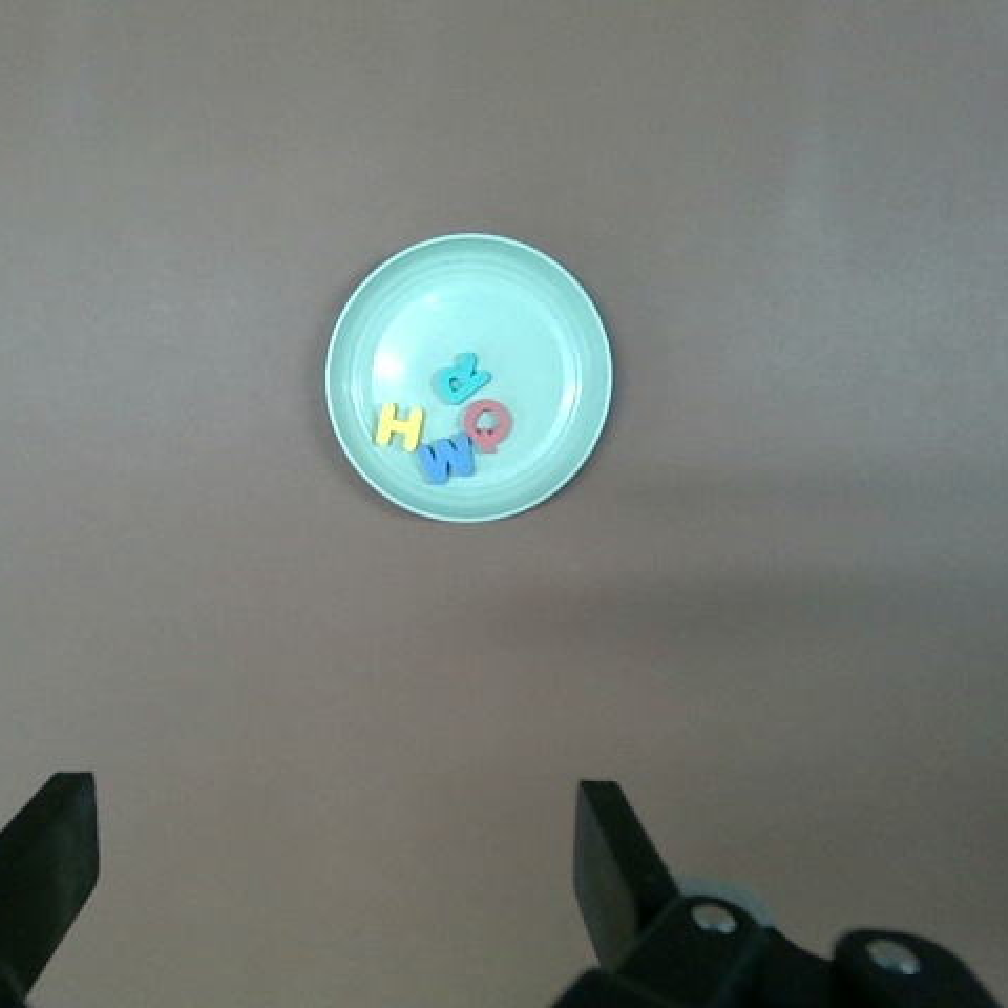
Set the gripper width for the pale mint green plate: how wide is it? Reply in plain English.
I'd say 19.9cm.
